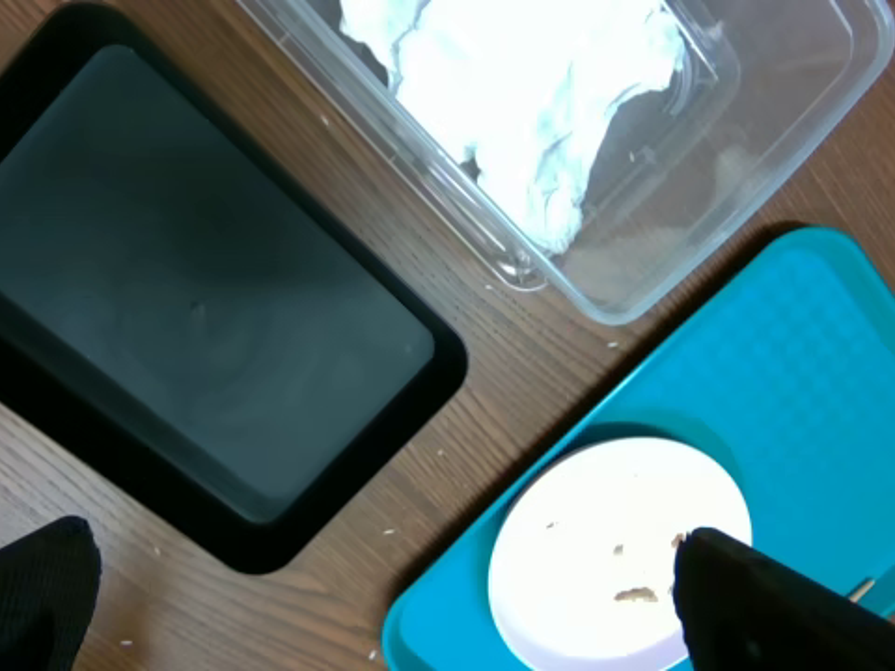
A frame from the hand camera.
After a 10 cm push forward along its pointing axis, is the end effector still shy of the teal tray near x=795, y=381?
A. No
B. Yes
B. Yes
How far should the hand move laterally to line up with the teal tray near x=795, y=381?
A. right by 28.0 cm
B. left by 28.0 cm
A. right by 28.0 cm
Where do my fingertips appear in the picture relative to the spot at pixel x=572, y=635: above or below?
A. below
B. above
B. above
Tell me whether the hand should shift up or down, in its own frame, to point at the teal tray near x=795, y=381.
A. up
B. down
B. down
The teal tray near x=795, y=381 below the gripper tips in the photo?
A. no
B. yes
A. no
